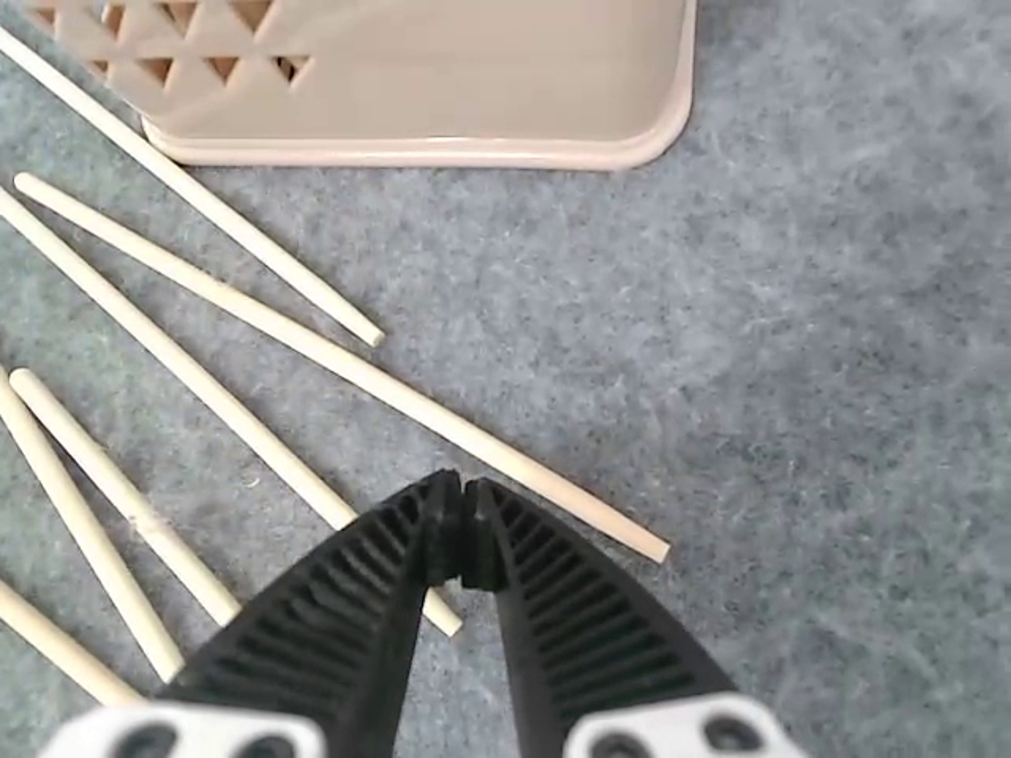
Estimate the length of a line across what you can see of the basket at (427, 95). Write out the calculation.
Physical span ≈ 13.5 cm
Opposite edges: (106, 85), (691, 85)
Apparent span = 691 − 106 = 585 px
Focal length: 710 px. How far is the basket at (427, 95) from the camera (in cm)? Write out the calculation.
Depth = focal length × physical span ÷ apparent span = 710 × 13.5 ÷ 585 = 16.4 cm
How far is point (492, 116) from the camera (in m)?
0.16
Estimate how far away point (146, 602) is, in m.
0.16
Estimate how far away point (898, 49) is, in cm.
16.6
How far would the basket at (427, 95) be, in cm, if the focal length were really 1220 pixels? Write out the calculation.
Depth = focal length × physical span ÷ apparent span = 1220 × 13.5 ÷ 585 = 28.2 cm
